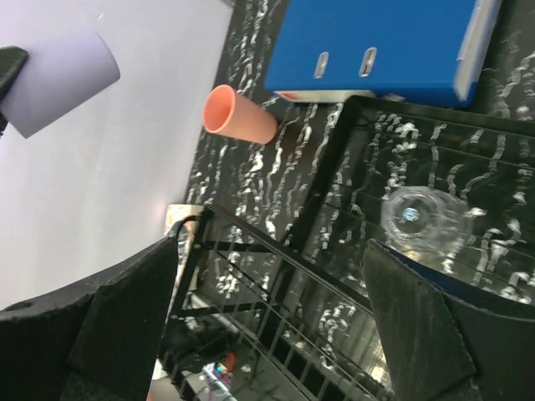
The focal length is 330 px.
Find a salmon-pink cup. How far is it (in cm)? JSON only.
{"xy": [231, 116], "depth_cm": 55.4}
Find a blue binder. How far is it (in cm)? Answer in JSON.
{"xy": [411, 50], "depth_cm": 40.7}
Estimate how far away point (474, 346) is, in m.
0.07
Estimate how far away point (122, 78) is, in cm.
70.3
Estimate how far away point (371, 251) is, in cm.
13.4
